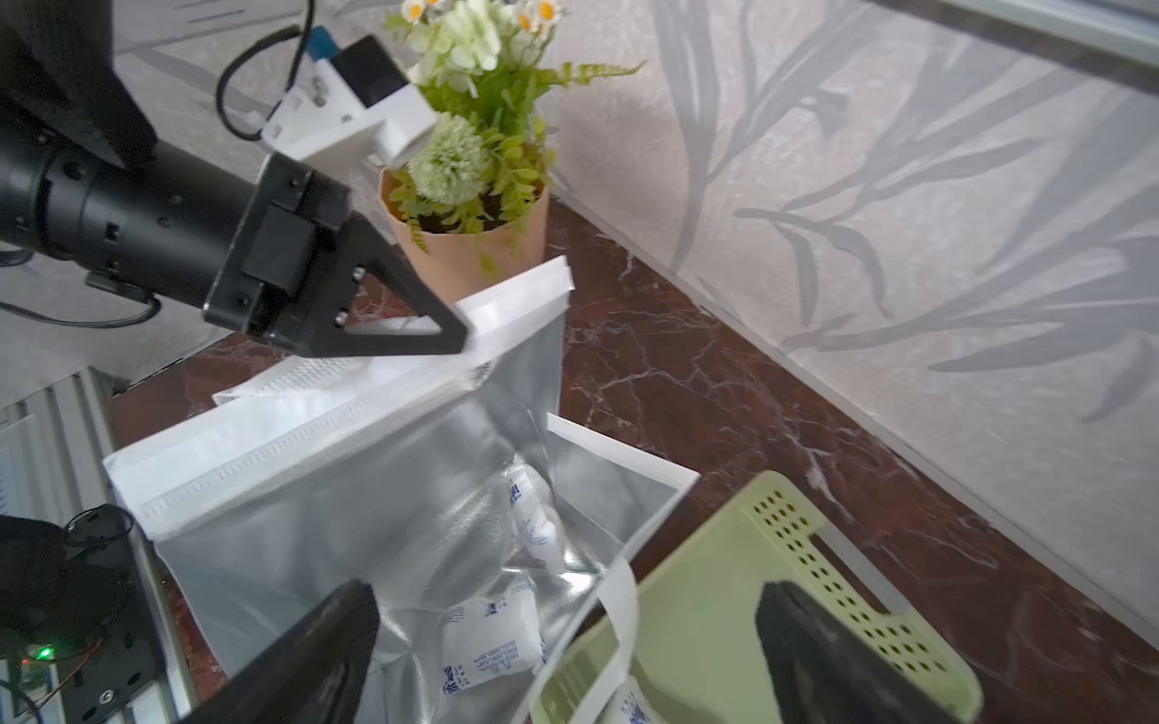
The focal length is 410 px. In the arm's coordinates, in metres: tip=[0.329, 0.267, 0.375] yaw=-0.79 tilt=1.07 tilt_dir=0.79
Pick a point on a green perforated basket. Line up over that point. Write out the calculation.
Green perforated basket: pixel (698, 667)
Spot straight below the gripper: (572, 651)
Gap right in the picture ≈ 0.120 m
Gap up in the picture ≈ -0.010 m
Picture right, in the arm's axes = (cos(yaw), sin(yaw)) = (cos(-0.79), sin(-0.79)) = (0.704, -0.710)
Picture up, in the arm's axes = (-sin(yaw), cos(yaw)) = (0.710, 0.704)
Move = gap right × picture right + gap up × picture up = 0.120 × (0.704, -0.710) + (-0.010) × (0.710, 0.704) = (0.077, -0.092) m
Target = tip + move = (0.329, 0.267) + (0.077, -0.092) = (0.406, 0.175) m
Length of the move = √(0.077² + (-0.092)²) = 0.120 m
Lined up to begin with (within 0.02 m)? 0.120 ≥ 0.02, so no
